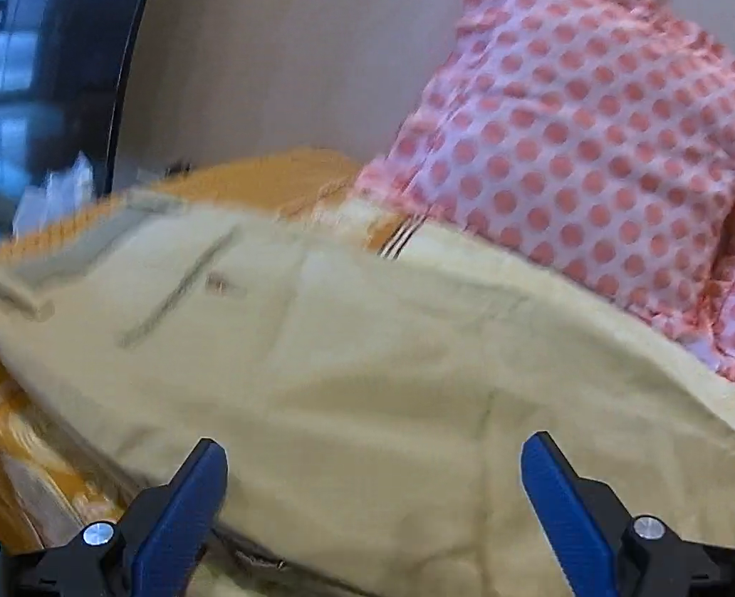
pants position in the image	(365, 381)
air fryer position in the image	no air fryer visible
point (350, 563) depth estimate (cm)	11.3
